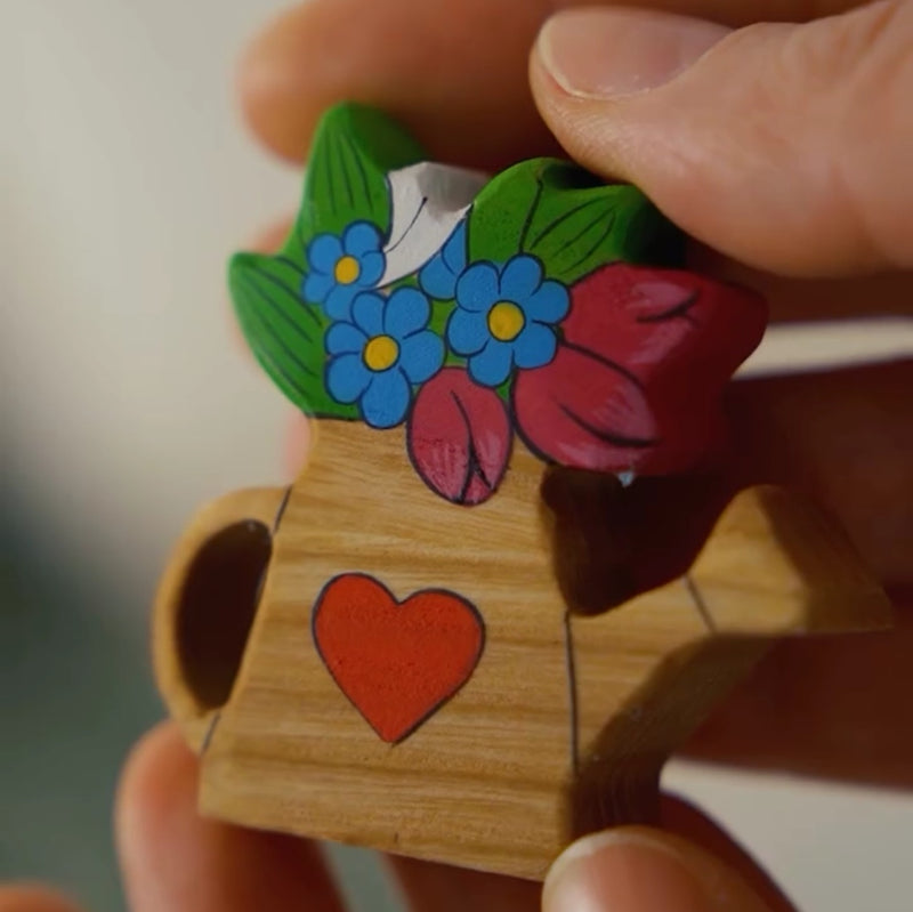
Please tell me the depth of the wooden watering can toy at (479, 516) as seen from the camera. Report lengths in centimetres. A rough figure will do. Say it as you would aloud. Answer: Fifteen centimetres
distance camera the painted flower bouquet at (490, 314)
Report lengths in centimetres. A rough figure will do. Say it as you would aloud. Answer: Fifteen centimetres
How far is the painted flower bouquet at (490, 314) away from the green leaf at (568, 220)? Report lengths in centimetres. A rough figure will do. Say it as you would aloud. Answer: One centimetre
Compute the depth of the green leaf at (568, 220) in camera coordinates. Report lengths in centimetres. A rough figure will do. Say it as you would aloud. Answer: Fifteen centimetres
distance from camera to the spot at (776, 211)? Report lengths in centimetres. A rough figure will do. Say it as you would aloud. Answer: Fourteen centimetres
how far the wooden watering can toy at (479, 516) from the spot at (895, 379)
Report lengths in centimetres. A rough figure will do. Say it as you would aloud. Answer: Five centimetres
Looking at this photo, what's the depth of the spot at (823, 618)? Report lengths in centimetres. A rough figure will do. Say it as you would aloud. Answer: Thirteen centimetres
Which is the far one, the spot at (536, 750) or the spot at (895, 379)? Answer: The spot at (895, 379)
